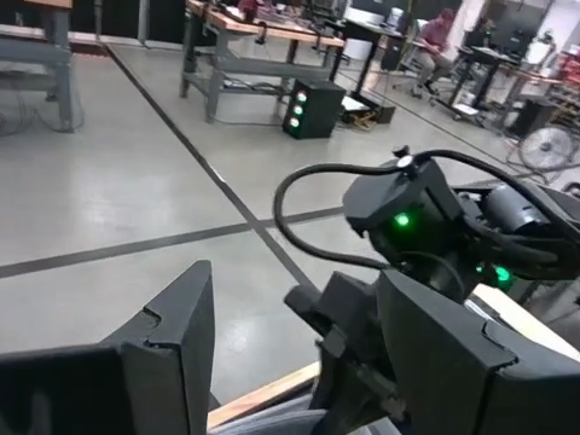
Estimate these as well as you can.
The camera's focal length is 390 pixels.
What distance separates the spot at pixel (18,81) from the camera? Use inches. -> 97.9
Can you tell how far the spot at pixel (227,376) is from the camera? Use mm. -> 1429
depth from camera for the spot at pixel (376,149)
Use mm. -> 3847
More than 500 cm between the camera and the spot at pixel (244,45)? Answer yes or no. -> no
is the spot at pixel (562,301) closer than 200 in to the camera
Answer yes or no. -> yes
